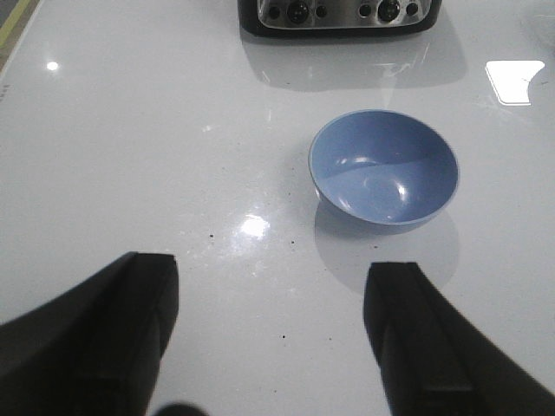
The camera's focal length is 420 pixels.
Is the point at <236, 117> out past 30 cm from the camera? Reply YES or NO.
YES.
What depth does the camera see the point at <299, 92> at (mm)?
From where the picture was taken, the point at <299, 92> is about 525 mm away.
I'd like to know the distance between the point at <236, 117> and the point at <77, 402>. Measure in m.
The point at <236, 117> and the point at <77, 402> are 0.444 m apart.
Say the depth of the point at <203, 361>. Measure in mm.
The range from the camera to the point at <203, 361> is 341 mm.
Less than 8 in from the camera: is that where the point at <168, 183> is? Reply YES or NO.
NO.
